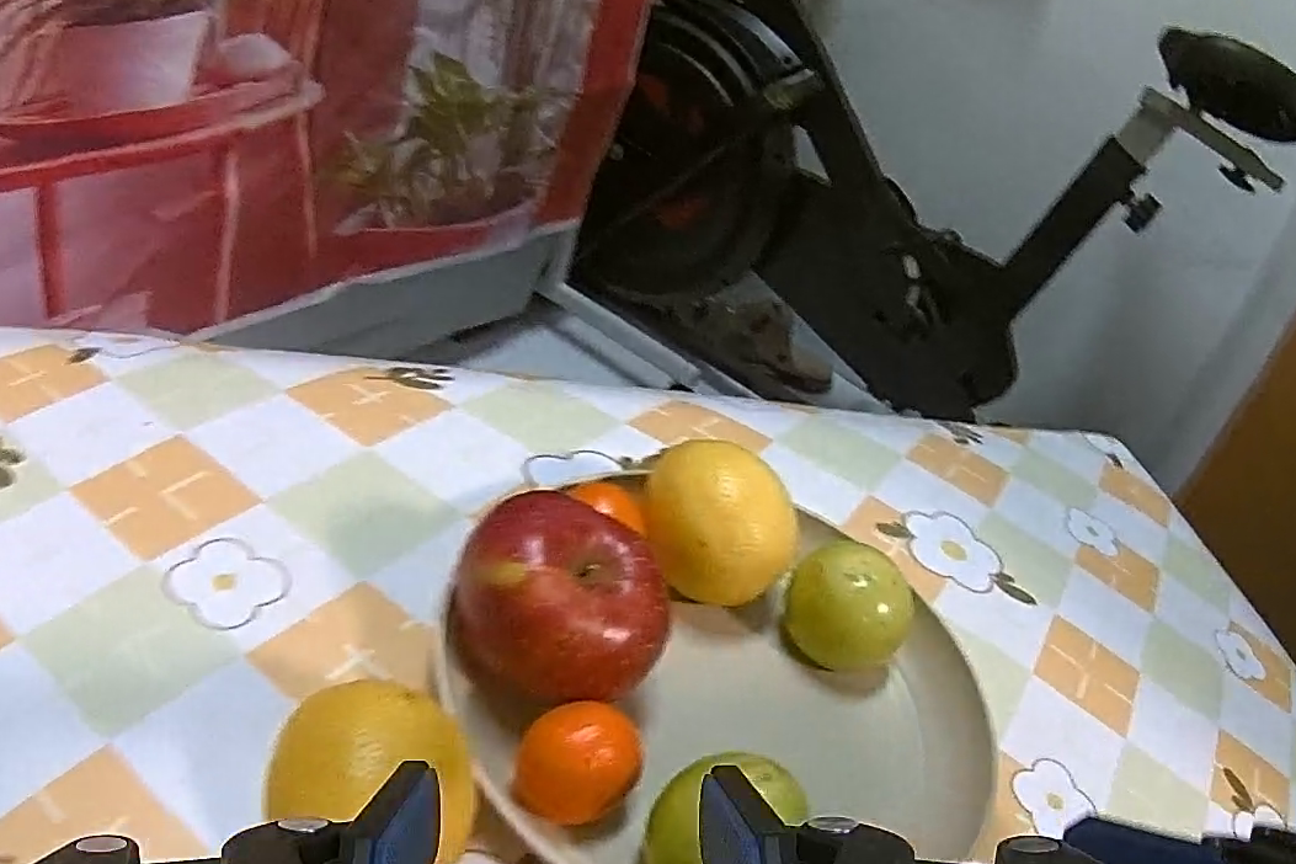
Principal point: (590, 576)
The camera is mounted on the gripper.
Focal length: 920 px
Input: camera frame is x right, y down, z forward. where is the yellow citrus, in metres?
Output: (0.054, -0.015, 0.316)
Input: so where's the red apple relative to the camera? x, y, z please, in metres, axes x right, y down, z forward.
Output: (-0.001, 0.008, 0.259)
